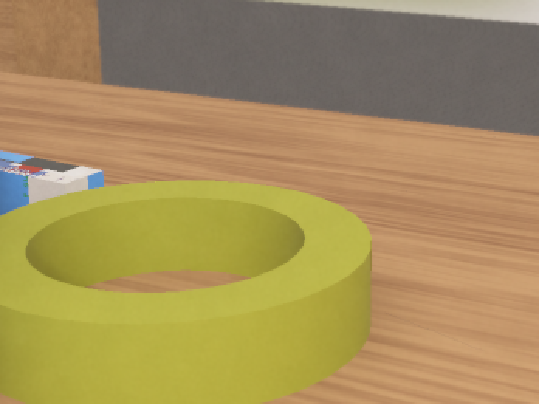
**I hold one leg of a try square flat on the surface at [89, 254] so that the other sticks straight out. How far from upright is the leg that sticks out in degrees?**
About 90 degrees.

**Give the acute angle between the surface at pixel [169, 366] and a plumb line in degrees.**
About 0 degrees.

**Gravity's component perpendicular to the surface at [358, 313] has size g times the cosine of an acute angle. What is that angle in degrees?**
About 90 degrees.

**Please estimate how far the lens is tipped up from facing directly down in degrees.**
About 72 degrees.

